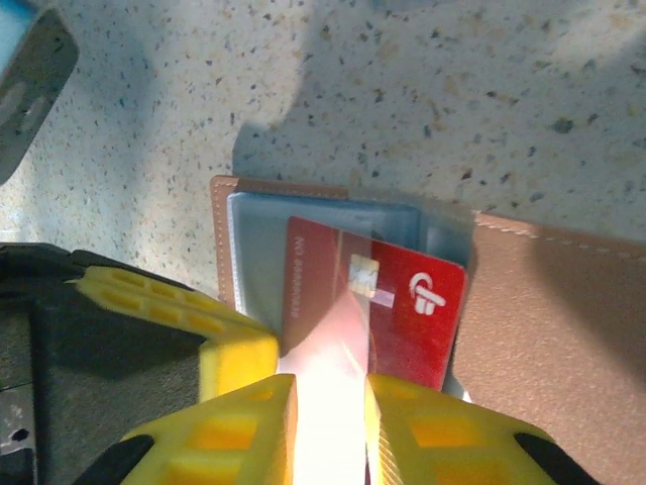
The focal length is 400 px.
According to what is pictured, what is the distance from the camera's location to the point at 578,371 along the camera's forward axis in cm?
9.6

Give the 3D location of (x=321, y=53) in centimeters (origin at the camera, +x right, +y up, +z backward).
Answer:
(-0.1, 5.7, -11.5)

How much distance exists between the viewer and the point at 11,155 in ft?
0.36

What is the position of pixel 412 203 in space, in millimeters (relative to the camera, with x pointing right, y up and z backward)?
(25, 12, -111)

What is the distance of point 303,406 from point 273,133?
3.69 inches

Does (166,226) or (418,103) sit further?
(166,226)

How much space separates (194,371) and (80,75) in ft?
0.58

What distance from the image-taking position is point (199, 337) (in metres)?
0.10

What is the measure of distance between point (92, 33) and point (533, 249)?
8.05 inches

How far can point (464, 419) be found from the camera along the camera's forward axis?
6.9 centimetres

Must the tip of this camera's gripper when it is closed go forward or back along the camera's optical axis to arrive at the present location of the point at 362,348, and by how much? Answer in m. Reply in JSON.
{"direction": "forward", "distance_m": 0.021}

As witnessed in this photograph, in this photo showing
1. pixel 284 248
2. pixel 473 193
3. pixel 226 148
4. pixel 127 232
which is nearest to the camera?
pixel 473 193

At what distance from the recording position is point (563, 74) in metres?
0.08

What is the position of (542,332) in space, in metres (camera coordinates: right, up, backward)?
(0.055, -0.022, -0.099)

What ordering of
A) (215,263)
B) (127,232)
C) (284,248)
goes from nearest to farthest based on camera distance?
(284,248)
(215,263)
(127,232)

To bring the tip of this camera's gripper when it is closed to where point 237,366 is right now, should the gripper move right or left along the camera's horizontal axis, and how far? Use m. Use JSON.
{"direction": "left", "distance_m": 0.025}

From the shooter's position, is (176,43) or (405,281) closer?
(405,281)

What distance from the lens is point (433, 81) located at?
0.10 meters

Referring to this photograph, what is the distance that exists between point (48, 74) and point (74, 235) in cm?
16.9

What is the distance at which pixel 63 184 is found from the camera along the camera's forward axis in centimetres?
23.6

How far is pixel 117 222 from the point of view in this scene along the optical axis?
0.21 metres

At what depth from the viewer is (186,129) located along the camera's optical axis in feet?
0.52

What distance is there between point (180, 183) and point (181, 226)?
20mm

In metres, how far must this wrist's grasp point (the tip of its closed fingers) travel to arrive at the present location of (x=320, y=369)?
0.03

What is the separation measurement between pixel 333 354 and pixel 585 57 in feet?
0.32

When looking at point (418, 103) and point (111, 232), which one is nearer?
point (418, 103)

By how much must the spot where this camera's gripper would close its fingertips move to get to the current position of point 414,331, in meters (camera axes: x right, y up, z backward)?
(0.022, 0.012, -0.010)
